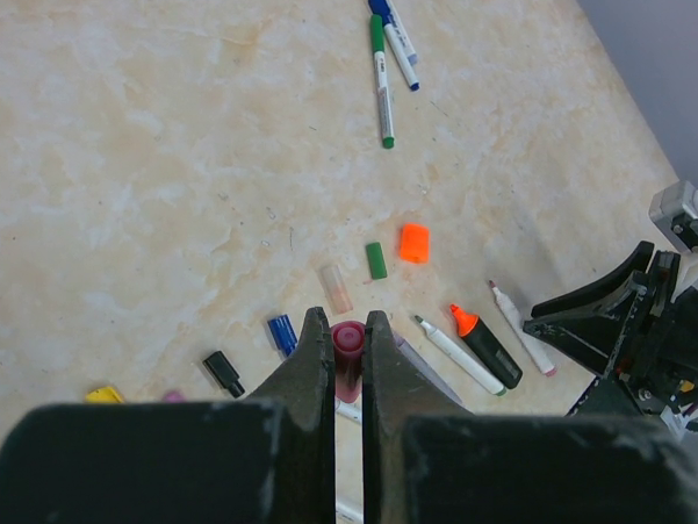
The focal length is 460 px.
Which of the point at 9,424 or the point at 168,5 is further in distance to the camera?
the point at 168,5

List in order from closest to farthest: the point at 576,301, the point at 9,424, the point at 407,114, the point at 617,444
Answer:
the point at 617,444 < the point at 9,424 < the point at 576,301 < the point at 407,114

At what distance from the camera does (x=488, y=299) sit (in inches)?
17.28

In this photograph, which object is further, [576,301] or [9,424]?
[576,301]

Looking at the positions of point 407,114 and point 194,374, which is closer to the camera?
point 194,374

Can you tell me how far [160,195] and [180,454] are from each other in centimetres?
32.1

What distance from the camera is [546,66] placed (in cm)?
58.0

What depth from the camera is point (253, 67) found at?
383 mm

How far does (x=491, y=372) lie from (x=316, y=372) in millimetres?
359

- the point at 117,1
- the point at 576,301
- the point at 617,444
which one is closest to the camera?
the point at 617,444

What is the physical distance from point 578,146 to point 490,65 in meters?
0.156

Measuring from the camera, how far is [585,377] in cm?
47.4

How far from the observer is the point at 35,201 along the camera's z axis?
0.287 m

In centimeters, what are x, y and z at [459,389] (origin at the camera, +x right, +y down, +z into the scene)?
(9.7, 11.2, 39.8)

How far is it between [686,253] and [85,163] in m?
0.422

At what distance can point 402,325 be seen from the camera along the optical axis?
38.8 cm

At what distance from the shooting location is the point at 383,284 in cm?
39.0

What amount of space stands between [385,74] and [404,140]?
0.065 m

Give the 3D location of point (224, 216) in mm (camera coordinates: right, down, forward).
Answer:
(-93, -34, 341)

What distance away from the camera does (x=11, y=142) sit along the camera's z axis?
289 millimetres

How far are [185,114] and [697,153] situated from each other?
0.738m

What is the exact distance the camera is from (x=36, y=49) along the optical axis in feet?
1.013

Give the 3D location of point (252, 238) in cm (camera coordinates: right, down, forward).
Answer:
(-7.3, -1.8, 34.6)
